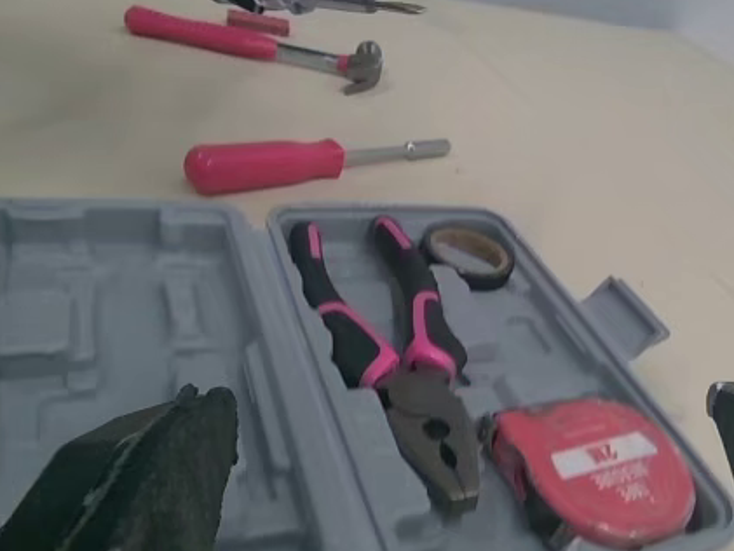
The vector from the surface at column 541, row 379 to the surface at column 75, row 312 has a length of 164 millimetres.
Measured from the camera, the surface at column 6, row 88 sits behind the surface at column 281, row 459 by 204 millimetres.
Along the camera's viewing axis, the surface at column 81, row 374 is 220 millimetres out.
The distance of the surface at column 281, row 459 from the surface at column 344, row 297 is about 90 millimetres.
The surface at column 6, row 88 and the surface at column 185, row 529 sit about 392 millimetres from each other.
